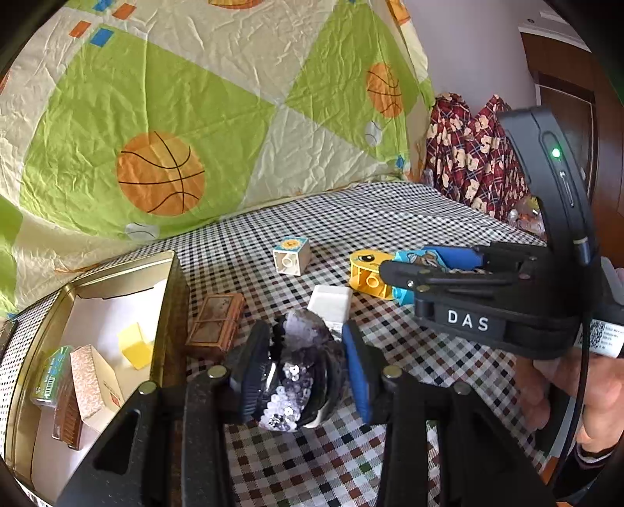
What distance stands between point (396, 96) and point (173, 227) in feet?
2.06

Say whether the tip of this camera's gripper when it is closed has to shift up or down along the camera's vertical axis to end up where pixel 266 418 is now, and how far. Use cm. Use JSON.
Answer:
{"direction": "down", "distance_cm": 3.7}

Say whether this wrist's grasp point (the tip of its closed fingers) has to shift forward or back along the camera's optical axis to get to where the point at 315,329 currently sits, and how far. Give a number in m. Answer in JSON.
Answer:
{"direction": "back", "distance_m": 0.020}

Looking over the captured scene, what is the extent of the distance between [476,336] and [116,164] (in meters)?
0.47

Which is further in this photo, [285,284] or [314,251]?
[314,251]

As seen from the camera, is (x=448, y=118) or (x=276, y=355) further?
(x=448, y=118)

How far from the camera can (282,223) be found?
1.351 ft

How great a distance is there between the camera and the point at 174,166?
0.33 metres

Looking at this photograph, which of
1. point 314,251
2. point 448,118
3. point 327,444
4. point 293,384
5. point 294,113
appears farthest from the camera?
point 448,118

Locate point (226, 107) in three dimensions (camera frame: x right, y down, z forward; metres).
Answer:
(-0.137, -0.275, 0.331)

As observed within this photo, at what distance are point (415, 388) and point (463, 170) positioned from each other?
2.741ft

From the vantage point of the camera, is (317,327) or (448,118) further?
(448,118)

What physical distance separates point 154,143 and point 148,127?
0.102 ft

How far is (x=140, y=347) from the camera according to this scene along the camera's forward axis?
158 mm

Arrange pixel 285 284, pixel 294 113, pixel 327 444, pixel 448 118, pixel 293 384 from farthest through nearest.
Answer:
1. pixel 448 118
2. pixel 294 113
3. pixel 285 284
4. pixel 327 444
5. pixel 293 384

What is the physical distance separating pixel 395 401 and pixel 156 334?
0.511 ft

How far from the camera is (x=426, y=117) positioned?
23.99 inches

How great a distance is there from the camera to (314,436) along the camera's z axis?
0.411 ft

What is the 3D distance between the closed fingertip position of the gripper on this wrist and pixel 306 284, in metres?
0.13

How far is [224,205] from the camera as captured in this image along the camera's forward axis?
419 mm

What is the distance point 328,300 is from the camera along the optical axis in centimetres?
20.8

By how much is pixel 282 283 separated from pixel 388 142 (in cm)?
50.2

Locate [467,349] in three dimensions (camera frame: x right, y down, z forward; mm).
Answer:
(141, 72, 163)

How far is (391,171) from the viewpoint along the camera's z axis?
0.58 m

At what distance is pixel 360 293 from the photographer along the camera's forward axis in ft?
0.80

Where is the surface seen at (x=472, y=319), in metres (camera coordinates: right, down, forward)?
(0.071, 0.022, 0.081)

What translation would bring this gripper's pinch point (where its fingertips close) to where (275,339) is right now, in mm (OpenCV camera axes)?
(-14, 0, -20)
